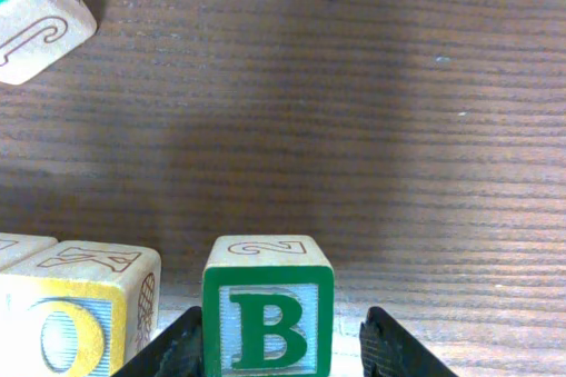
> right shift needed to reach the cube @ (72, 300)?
no
